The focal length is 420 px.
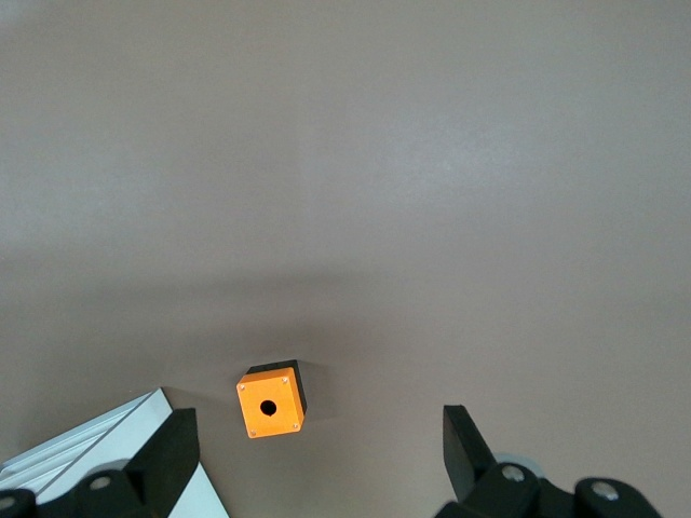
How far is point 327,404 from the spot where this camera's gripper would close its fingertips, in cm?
47.0

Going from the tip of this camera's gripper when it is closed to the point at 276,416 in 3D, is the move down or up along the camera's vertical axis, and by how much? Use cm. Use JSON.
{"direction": "down", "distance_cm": 14.6}

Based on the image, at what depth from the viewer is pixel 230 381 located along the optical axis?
0.613 metres

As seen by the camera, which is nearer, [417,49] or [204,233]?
[417,49]

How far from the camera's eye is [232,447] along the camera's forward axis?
62.6cm

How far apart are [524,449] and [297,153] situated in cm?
52.9

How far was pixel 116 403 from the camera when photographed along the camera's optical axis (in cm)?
62.5

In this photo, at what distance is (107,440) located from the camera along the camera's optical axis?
478mm

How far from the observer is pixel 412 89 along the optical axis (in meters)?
0.546

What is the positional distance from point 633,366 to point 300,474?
0.501 metres

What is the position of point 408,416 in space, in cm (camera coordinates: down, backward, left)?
(22.5, -60.4, -8.8)

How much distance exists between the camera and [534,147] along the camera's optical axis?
545mm

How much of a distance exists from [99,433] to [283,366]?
0.819ft

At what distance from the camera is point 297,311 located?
23.40 inches

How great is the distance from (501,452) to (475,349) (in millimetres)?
161

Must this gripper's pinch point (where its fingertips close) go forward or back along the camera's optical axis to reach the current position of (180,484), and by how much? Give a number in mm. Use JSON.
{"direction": "back", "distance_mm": 30}

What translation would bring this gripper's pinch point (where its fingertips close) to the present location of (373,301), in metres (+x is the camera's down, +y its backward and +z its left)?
(-0.002, -0.422, -0.046)

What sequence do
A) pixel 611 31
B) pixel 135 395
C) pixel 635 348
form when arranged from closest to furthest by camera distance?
pixel 611 31 < pixel 635 348 < pixel 135 395

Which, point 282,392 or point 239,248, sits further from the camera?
point 239,248

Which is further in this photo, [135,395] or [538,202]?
[135,395]

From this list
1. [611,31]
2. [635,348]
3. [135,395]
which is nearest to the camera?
[611,31]

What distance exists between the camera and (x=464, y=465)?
119 mm

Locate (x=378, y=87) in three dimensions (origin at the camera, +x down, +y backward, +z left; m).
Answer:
(-0.228, -0.549, -0.040)

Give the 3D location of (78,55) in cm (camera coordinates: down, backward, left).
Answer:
(-28.2, -56.9, 37.1)

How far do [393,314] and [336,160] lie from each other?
227 mm

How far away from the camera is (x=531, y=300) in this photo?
571 millimetres

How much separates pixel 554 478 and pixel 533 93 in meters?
0.541
